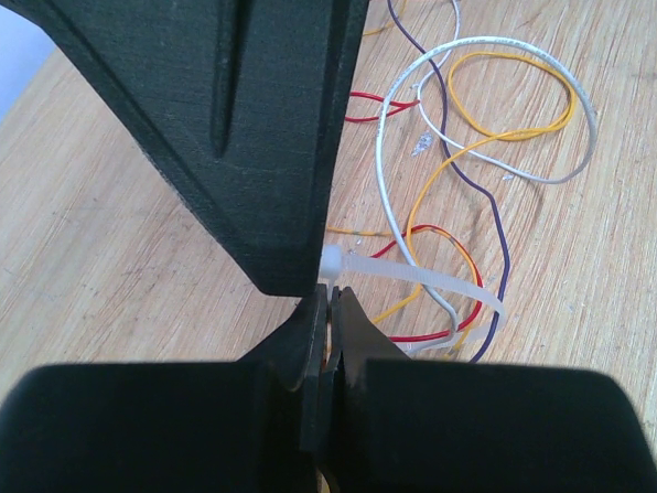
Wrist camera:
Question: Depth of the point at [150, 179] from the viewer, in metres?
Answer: 0.337

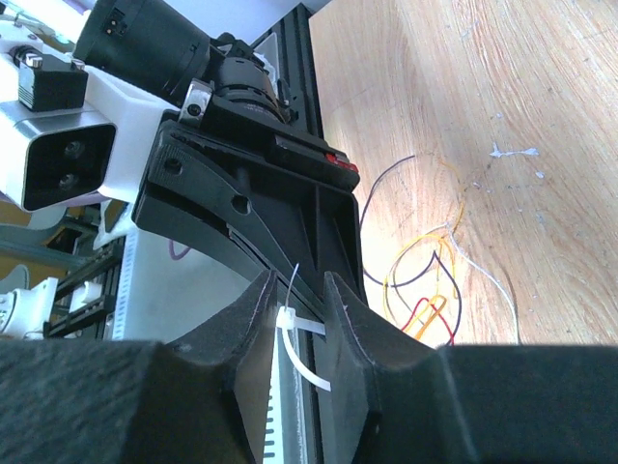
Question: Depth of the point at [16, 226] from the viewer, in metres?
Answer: 1.665

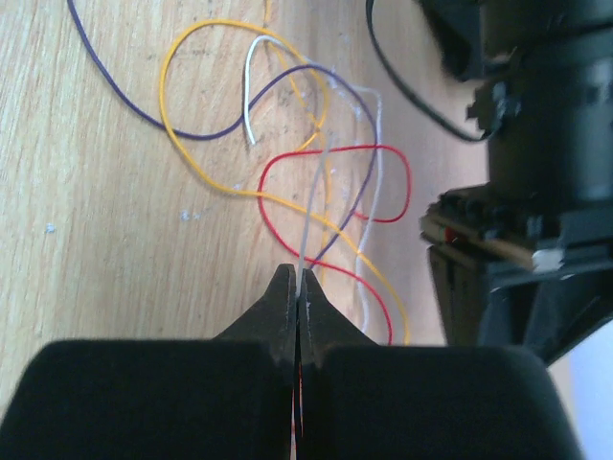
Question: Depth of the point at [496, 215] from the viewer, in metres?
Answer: 0.139

